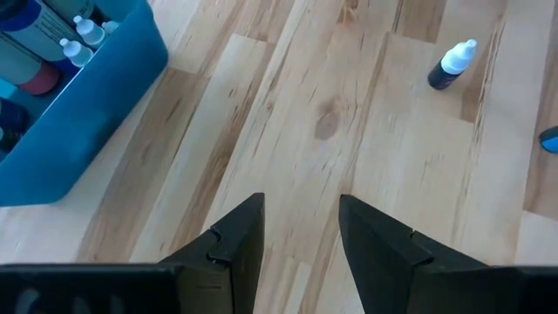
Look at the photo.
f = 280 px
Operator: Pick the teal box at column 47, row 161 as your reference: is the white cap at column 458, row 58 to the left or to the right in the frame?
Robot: right
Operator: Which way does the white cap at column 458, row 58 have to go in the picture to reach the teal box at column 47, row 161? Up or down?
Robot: down
